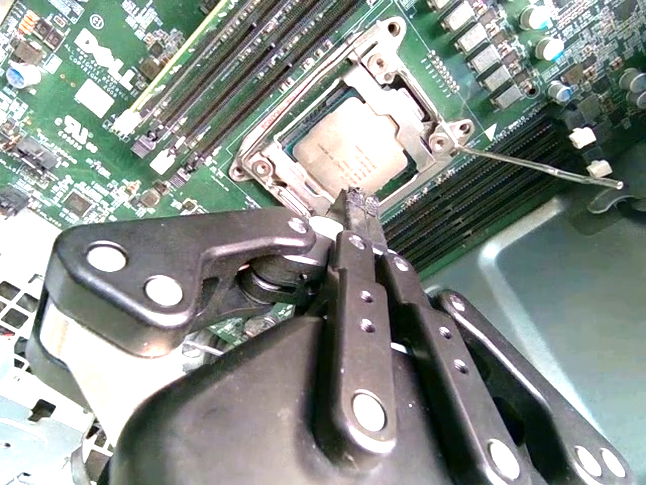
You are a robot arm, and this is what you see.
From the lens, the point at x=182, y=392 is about 6.1cm away.
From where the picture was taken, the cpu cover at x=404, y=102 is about 17.2cm away.
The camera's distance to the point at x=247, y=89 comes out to 17.2cm.
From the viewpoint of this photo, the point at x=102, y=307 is 6.7cm away.
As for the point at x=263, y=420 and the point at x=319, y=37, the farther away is the point at x=319, y=37.
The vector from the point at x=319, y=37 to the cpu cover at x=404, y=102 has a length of 4.4cm.
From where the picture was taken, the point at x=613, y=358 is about 14.7cm away.
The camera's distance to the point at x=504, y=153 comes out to 19.1cm.
